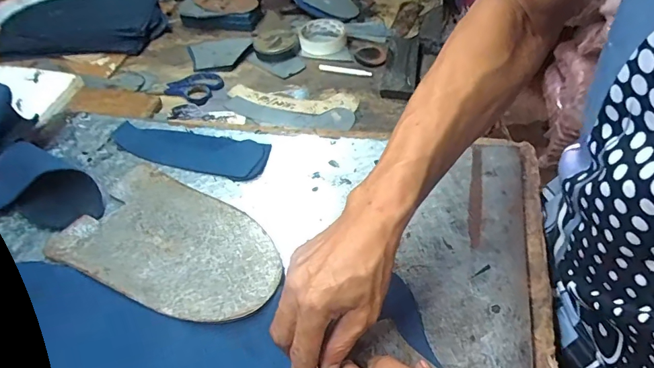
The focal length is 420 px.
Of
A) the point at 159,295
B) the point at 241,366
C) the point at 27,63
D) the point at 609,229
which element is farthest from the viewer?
the point at 27,63

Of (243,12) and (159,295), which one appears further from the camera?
(243,12)

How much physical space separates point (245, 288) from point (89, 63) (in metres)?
0.597

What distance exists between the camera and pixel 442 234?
1.432 ft

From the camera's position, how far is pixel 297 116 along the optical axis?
0.624 metres

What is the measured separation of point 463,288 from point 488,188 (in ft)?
0.403

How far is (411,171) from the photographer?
32.4 centimetres

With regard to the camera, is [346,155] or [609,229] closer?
[609,229]

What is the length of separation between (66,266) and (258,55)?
1.468ft

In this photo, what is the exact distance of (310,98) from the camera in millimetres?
649

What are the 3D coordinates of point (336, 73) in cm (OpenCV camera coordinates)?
(1.6, -18.3, 69.0)

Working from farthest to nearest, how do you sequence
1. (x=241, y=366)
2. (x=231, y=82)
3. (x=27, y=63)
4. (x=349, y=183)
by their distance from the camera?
(x=27, y=63)
(x=231, y=82)
(x=349, y=183)
(x=241, y=366)

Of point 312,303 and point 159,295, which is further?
point 159,295

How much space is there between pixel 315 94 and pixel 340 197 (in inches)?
9.21

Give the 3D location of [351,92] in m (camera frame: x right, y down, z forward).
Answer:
(0.038, -0.142, 0.651)

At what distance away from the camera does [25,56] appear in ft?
2.554

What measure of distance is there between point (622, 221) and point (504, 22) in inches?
6.89

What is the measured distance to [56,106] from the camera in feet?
2.071

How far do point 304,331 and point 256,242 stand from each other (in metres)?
0.161

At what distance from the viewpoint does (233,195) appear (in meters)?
0.506

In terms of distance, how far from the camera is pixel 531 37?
0.352m

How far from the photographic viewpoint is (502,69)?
34.2 centimetres

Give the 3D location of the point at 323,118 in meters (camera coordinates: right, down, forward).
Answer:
(-0.004, -0.096, 0.613)
